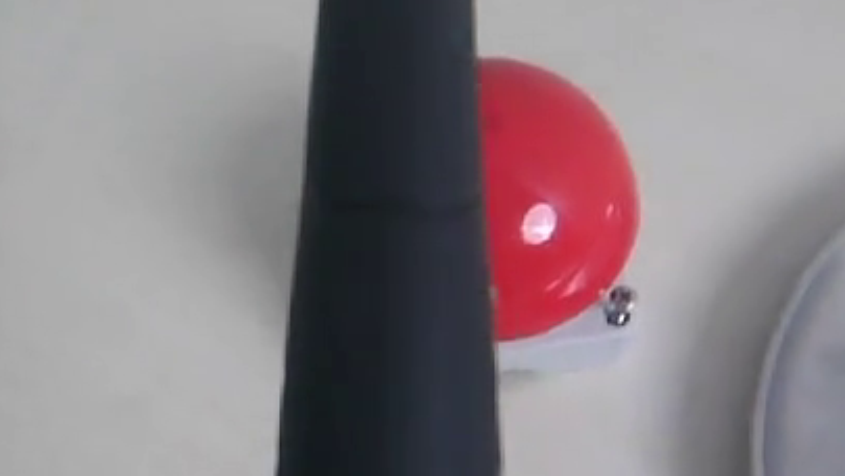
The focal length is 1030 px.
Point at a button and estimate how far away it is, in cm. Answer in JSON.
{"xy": [562, 216], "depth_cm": 26.2}
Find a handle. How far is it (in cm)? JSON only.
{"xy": [393, 268], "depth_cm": 9.4}
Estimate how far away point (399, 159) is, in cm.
9.9
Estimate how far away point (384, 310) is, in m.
0.092
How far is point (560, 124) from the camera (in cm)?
27.2
